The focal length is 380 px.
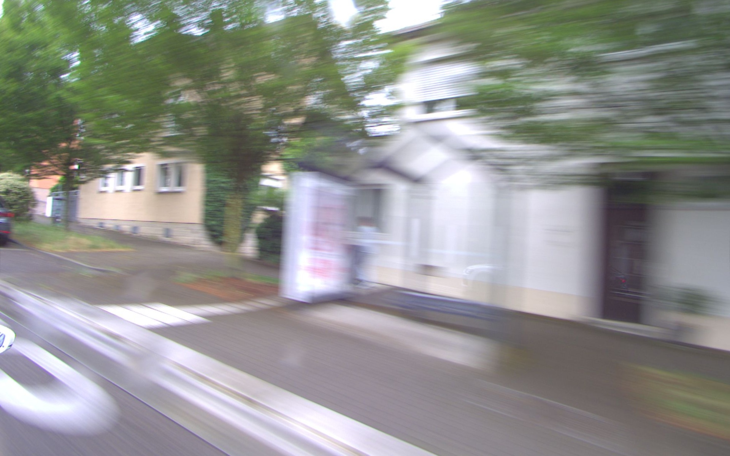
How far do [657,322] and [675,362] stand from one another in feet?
4.80

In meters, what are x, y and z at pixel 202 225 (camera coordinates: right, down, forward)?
(-6.11, -0.46, 13.97)

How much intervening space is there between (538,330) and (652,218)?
304 cm

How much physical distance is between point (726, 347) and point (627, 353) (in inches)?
84.1

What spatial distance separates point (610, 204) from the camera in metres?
7.36

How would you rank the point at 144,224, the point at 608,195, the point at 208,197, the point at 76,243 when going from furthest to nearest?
the point at 144,224 > the point at 208,197 > the point at 76,243 > the point at 608,195

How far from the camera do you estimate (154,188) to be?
15734 mm

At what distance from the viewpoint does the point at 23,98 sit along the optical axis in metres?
9.96

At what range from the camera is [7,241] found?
1027 centimetres

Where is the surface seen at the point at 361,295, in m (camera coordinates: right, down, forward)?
(-0.12, 1.22, 8.28)

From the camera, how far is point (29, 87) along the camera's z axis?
993cm

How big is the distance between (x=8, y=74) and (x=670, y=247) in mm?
15682

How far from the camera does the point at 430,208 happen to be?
9.31 meters

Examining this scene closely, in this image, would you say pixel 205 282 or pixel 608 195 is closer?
pixel 205 282

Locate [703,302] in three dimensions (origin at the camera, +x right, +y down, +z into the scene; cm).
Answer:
(554, 102, 616)

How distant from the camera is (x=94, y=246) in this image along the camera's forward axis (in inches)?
450

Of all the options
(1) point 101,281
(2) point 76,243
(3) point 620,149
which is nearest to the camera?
(3) point 620,149

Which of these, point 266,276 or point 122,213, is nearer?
point 266,276

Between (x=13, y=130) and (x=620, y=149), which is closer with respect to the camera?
(x=620, y=149)

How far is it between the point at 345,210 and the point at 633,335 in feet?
18.7

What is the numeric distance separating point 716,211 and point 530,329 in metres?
3.78

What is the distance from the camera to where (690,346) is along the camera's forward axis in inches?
254

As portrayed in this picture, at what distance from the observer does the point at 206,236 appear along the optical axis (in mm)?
14113
